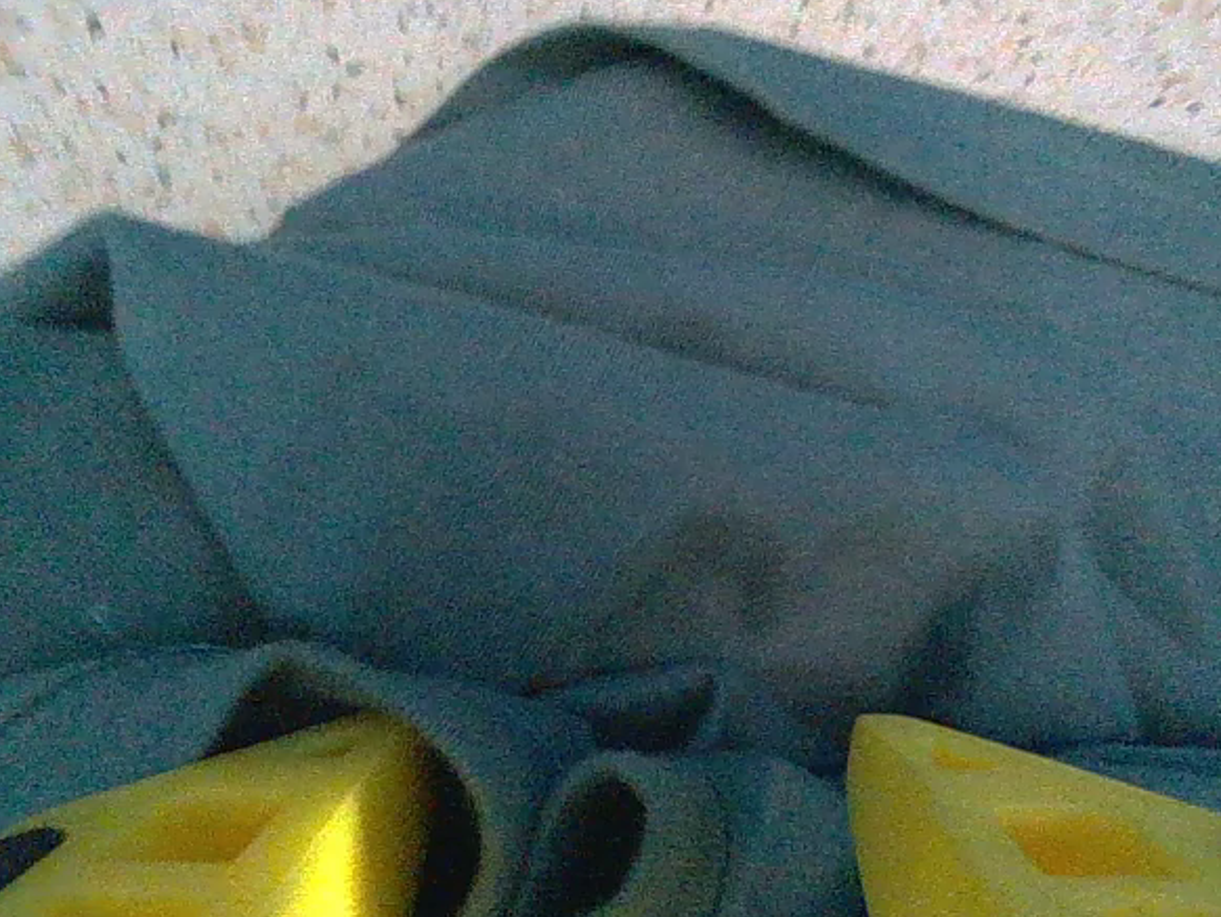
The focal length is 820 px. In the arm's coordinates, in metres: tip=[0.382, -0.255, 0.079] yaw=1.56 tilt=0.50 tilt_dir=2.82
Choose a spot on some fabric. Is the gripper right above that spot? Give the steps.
Fabric: at (739, 393)
Spot straight below the gripper: (640, 754)
Offset right in the image ~ 0.017 m
Offset up in the image ~ 0.043 m
Image right, in the arm's axes = (cos(yaw), sin(yaw)) = (cos(1.56), sin(1.56)) = (0.011, 1.000)
Image up, in the arm's axes = (-sin(yaw), cos(yaw)) = (-1.000, 0.011)
Move = offset right * image right + offset up * image up = 0.017 * (0.011, 1.000) + 0.043 * (-1.000, 0.011) = (-0.043, 0.017) m
New position = tip + move = (0.382, -0.255) + (-0.043, 0.017) = (0.339, -0.238) m
Length of the move = sqrt((-0.043)**2 + 0.017**2) = 0.046 m
Lined up (within 0.02 m)? 0.046 >= 0.02, so no
